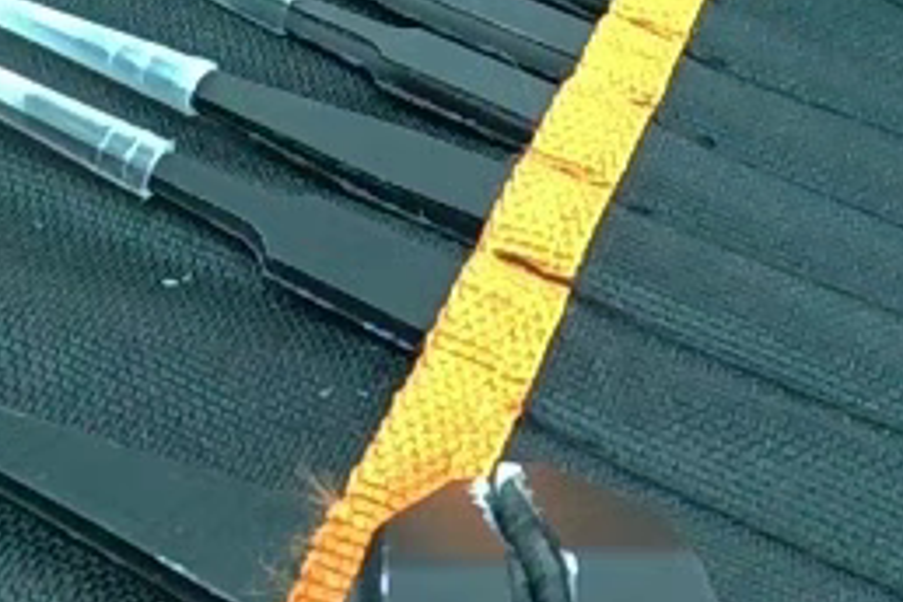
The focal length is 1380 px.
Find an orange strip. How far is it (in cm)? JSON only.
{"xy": [446, 432], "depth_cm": 11.4}
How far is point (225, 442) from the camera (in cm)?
11.5
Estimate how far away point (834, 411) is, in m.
0.118
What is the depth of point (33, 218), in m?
0.130
